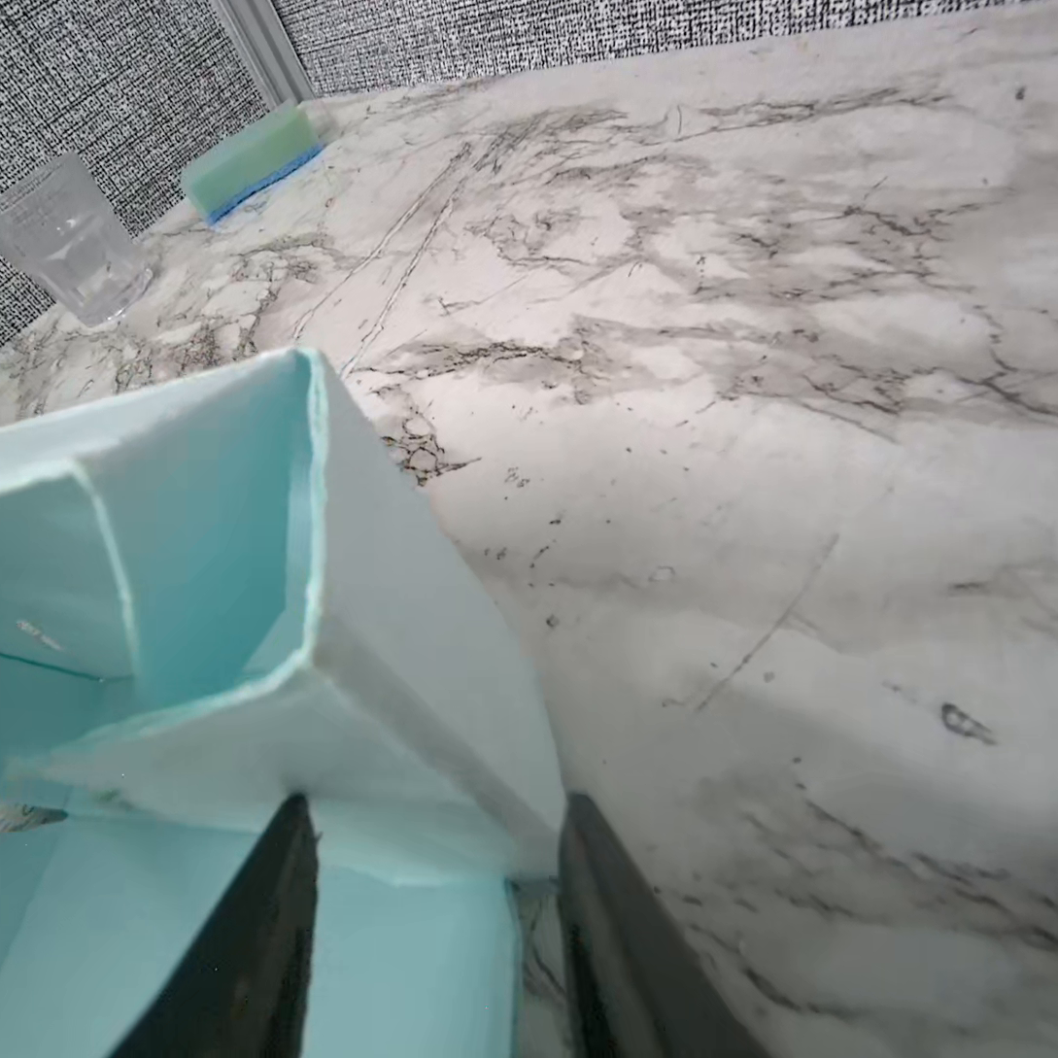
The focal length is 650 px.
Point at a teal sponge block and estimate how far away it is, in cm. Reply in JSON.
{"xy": [269, 149], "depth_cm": 51.5}
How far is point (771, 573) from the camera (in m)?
0.16
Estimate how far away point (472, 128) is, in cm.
42.3
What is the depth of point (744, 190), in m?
0.26
